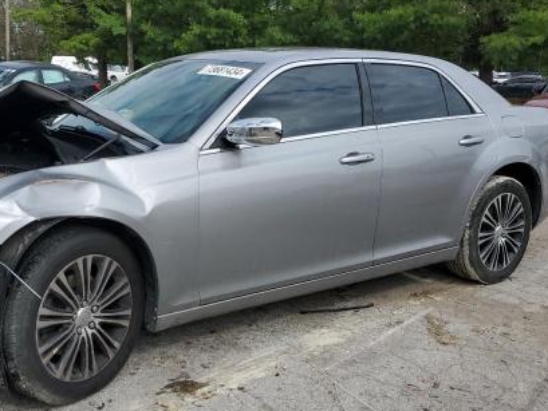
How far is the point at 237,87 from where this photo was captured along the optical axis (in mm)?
3982

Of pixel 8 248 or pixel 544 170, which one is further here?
pixel 544 170

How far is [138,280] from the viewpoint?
3.46 metres

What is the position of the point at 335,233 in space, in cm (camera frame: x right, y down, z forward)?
(35, 16, 424)

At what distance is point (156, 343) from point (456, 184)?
2.24m

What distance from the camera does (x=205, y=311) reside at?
147 inches

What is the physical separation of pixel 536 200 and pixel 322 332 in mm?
2325

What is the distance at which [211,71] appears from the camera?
4295mm

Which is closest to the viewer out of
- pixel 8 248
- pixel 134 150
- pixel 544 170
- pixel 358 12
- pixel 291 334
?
pixel 8 248

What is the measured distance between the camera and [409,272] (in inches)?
226

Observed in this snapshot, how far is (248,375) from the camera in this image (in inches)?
147

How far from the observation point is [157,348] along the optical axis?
13.1ft

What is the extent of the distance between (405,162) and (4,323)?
260 centimetres

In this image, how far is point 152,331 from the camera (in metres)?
3.59

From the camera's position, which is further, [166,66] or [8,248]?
[166,66]

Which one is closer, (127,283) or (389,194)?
(127,283)

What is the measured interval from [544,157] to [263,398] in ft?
10.7

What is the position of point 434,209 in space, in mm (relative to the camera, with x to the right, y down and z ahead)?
(1033, 28, 4830)

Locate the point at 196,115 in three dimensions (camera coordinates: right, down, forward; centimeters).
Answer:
(-41, -48, 388)

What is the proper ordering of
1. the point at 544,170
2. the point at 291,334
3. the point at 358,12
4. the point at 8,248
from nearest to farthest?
1. the point at 8,248
2. the point at 291,334
3. the point at 544,170
4. the point at 358,12

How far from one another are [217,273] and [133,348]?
23.2 inches

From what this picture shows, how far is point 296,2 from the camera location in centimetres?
1753

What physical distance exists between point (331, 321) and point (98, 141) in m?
1.82
